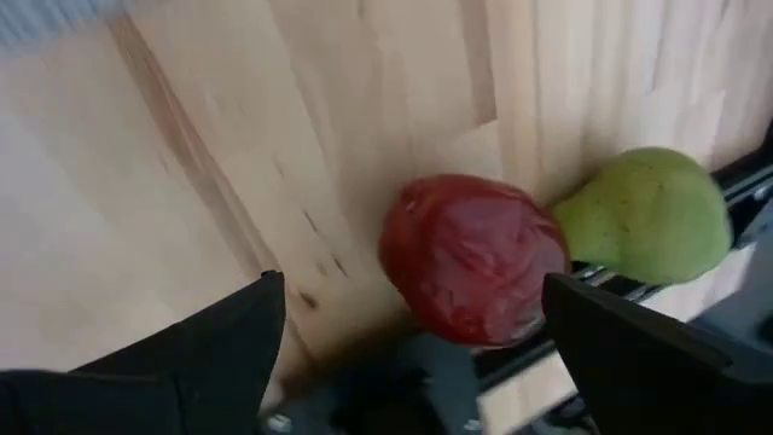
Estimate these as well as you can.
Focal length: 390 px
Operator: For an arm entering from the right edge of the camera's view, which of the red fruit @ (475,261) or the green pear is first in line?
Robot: the green pear
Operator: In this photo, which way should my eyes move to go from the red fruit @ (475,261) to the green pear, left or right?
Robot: right
